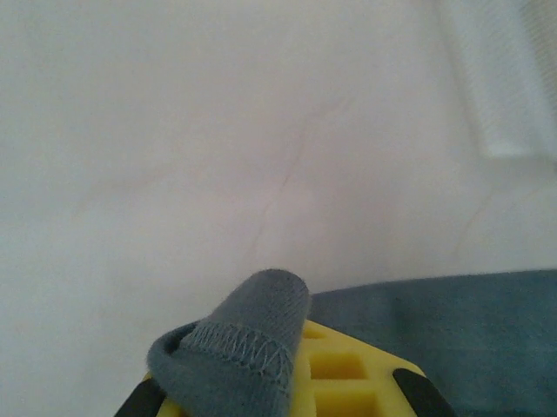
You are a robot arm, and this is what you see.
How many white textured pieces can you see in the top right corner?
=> There is one.
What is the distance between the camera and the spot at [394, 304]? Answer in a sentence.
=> In camera coordinates, the spot at [394, 304] has a depth of 326 millimetres.
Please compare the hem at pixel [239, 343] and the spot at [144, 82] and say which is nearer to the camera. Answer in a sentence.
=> In the comparison between the hem at pixel [239, 343] and the spot at [144, 82], the closer to the camera is the hem at pixel [239, 343].
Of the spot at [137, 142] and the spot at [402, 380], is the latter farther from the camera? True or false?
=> false
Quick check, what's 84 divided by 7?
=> 84 divided by 7 is 12.
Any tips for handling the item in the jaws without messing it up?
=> Keep a gentle, steady grip and lift slowly so the soft material doesn't slip or stretch.
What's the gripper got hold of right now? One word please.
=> Fabric
